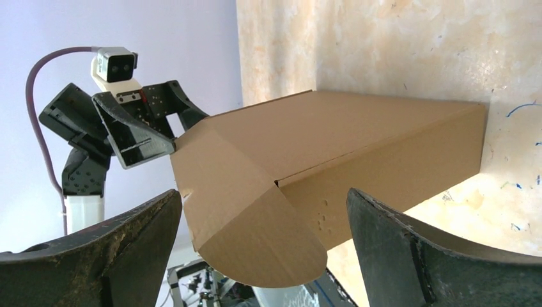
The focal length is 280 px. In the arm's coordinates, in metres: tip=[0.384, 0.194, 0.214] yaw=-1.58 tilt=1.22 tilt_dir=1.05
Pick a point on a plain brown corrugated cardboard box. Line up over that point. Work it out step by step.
Plain brown corrugated cardboard box: pixel (260, 227)
Spot straight below the gripper: (353, 175)
Offset right in the picture ~ 0.010 m, ignoring height (the point only appears left of the landing spot because of the viewpoint)
Offset up in the picture ~ -0.014 m
Picture right, in the arm's axes = (cos(yaw), sin(yaw)) = (cos(-1.58), sin(-1.58)) = (-0.009, -1.000)
Picture up, in the arm's axes = (-sin(yaw), cos(yaw)) = (1.000, -0.009)
Move = offset right * picture right + offset up * picture up = 0.010 * (-0.009, -1.000) + (-0.014) * (1.000, -0.009) = (-0.014, -0.010) m
Target = tip + move = (0.384, 0.194) + (-0.014, -0.010) = (0.370, 0.184) m
Length of the move = sqrt((-0.014)**2 + (-0.010)**2) = 0.017 m
Lined up before the move (within 0.02 m)? 0.017 < 0.02, so yes
